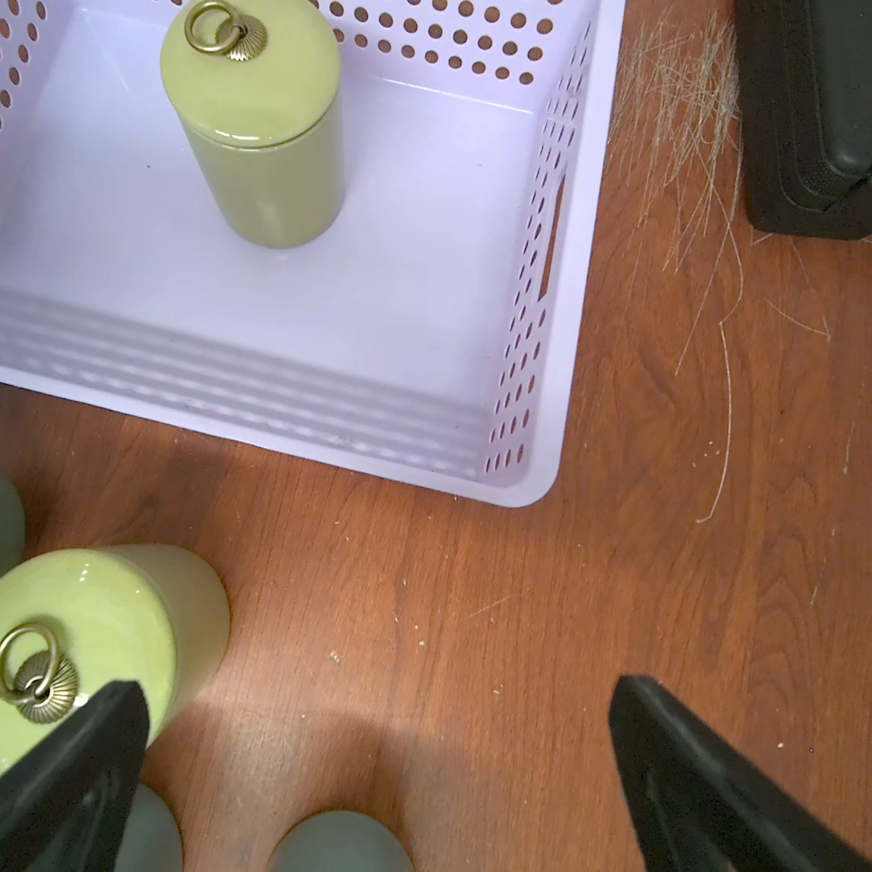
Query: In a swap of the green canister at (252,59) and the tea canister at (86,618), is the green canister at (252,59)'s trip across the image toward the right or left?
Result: left
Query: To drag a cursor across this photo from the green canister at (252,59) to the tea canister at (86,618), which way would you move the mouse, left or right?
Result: left
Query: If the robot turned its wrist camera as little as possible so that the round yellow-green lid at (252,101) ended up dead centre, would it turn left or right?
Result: left
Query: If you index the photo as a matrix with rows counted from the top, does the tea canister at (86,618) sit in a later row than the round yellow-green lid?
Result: yes
